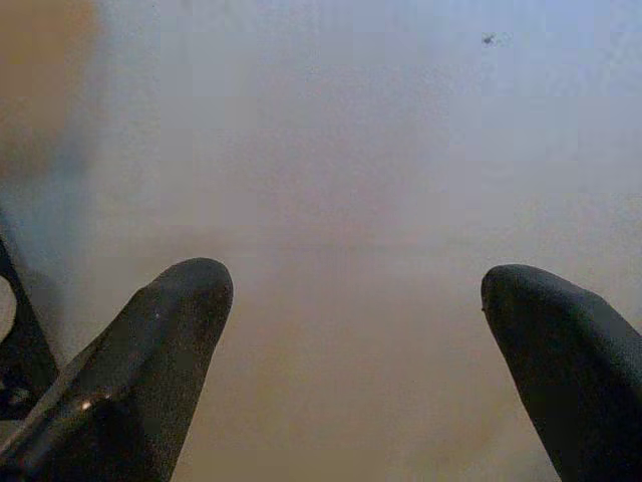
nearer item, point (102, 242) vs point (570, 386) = point (570, 386)
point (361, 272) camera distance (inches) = 13
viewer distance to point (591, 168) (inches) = 12
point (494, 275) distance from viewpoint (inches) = 4
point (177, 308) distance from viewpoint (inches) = 3
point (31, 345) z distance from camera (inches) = 13
